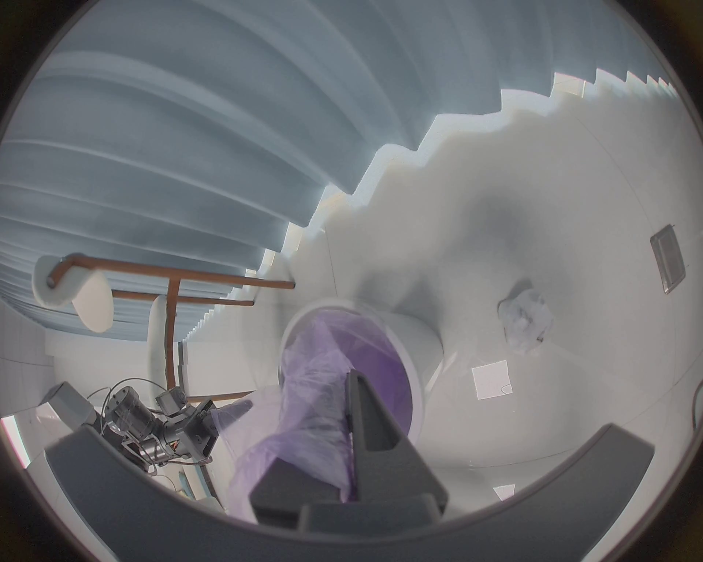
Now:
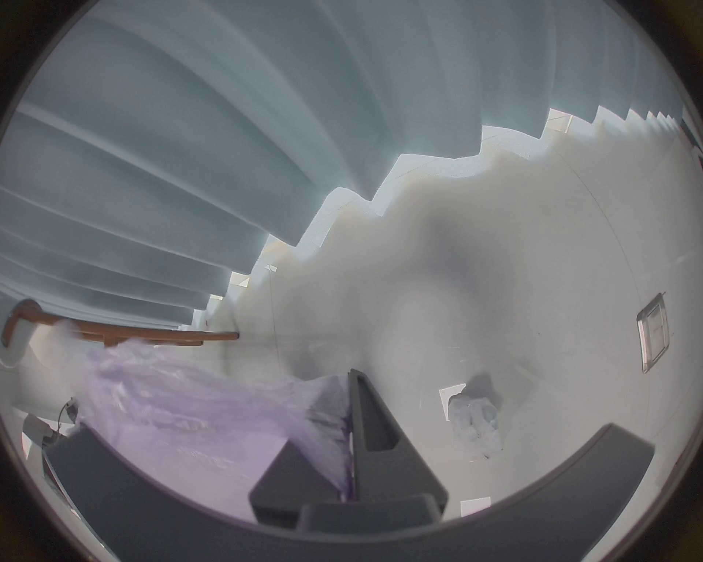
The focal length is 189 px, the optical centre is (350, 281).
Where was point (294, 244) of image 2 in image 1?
[351, 192]
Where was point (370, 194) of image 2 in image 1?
[415, 146]
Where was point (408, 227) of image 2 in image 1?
[449, 169]
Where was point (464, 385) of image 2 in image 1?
[509, 291]
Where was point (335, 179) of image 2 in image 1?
[383, 137]
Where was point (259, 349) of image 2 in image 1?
[316, 293]
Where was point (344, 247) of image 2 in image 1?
[396, 191]
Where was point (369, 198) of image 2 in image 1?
[415, 149]
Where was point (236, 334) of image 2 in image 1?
[292, 283]
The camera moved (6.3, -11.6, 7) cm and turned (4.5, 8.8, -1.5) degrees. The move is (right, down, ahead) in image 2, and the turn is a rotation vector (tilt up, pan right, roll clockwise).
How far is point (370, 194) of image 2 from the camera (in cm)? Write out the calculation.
Same point in image 1: (415, 146)
Lens distortion: too large to triangulate
Depth by eye: about 35.5 cm
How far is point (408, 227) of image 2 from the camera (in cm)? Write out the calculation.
Same point in image 1: (449, 169)
Lens distortion: too large to triangulate
Depth by eye: about 34.2 cm
